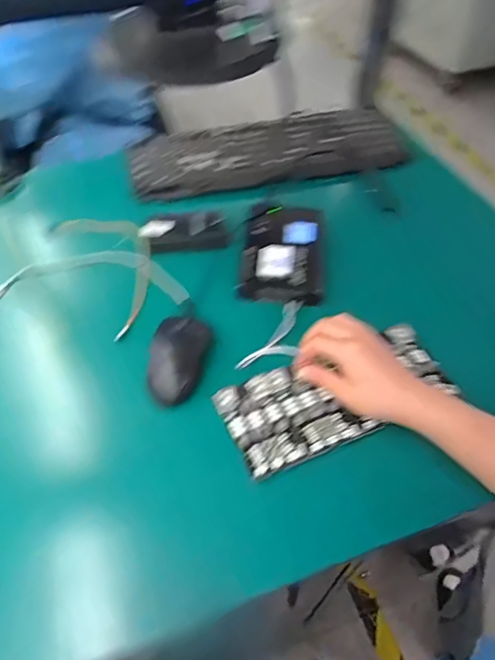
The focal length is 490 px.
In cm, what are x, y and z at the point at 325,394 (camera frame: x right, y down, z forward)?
(7.6, 6.2, 48.8)

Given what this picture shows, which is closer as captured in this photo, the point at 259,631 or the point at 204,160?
the point at 204,160

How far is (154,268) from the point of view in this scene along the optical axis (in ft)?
1.971

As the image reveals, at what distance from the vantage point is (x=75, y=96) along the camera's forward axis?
101.0cm

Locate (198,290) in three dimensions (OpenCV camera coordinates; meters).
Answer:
(-0.061, -0.050, 0.594)

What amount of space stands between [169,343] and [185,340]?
0.057ft

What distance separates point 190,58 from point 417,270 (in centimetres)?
50.0

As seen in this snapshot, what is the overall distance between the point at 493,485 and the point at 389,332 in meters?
0.183

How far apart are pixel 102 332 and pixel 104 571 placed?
0.291 m

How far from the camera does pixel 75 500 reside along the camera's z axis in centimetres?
61.7

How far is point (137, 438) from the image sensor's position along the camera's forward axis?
2.077 feet

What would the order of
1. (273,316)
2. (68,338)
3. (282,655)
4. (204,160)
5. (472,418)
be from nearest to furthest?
(472,418) → (273,316) → (68,338) → (204,160) → (282,655)

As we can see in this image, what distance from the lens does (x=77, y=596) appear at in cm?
58.6

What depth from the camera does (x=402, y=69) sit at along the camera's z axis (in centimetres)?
218.9

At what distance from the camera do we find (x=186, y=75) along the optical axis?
0.633 m

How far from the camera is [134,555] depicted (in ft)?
2.006

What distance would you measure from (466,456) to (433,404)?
0.049m

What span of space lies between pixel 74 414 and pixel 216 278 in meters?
0.254

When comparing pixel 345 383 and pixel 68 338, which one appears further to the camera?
pixel 68 338

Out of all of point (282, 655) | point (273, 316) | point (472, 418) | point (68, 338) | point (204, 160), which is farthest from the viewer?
point (282, 655)

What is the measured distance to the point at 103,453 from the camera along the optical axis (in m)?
0.626

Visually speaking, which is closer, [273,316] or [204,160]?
[273,316]

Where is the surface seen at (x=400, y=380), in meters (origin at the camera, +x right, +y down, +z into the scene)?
(0.137, 0.044, 0.450)
